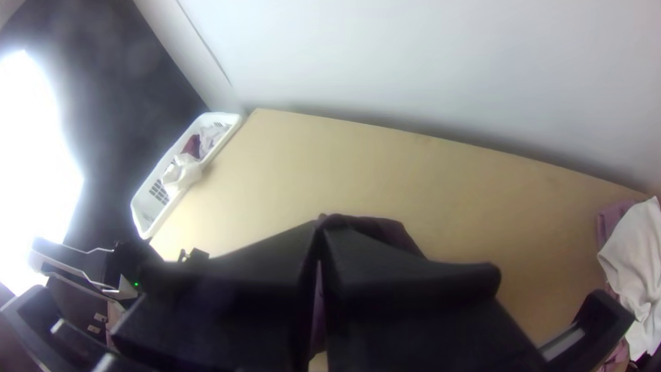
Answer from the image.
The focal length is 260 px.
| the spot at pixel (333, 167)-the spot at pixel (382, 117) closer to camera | spot at pixel (333, 167) |
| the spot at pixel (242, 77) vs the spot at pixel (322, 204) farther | spot at pixel (242, 77) |
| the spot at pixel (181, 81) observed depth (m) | 1.384 |
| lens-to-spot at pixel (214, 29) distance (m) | 0.804 |
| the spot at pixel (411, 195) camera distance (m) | 0.476 |
